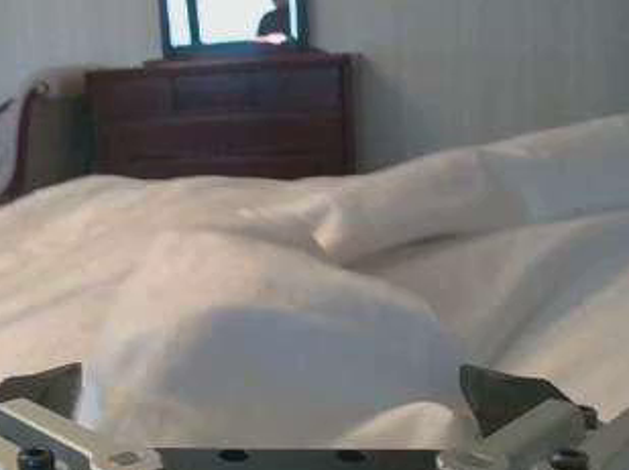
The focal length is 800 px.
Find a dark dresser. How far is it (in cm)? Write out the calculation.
Position in the image: (259, 114)
Opposite edges: (94, 115), (351, 115)
Apparent size = 351 − 94 = 257 px
True size ≈ 111.8 cm
Distance = focal length × true size ÷ apparent size = 800 × 111.8 ÷ 257 = 348.0 cm
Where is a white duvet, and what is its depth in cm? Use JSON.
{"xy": [599, 257], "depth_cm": 64.8}
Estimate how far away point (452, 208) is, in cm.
64.3
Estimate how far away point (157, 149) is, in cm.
348.4
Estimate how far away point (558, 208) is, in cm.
70.4
